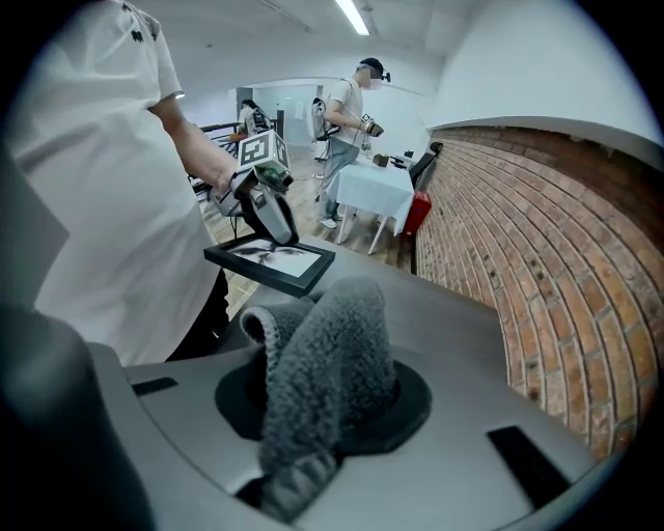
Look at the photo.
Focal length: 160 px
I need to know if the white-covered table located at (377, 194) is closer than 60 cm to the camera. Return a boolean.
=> False
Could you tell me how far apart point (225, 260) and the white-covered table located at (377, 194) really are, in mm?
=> 1262 mm
